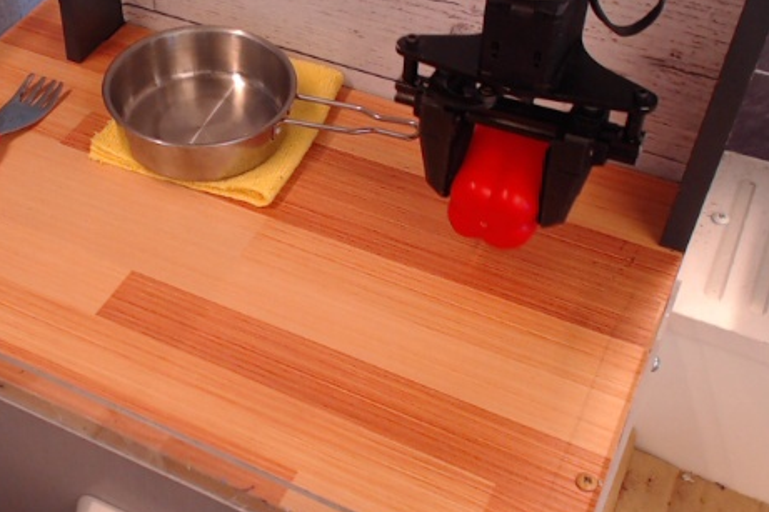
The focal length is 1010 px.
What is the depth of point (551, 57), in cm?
37.4
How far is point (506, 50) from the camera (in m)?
0.381
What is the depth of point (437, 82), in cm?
41.3
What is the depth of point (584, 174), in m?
0.397
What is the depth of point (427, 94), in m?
0.412
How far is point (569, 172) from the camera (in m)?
0.399
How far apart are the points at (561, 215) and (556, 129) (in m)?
0.038
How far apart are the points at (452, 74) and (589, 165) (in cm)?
6.6
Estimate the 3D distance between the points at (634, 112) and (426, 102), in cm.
8.1
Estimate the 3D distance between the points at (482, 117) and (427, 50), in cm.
3.6
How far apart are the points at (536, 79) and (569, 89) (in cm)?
1.5
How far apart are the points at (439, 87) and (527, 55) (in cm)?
4.5
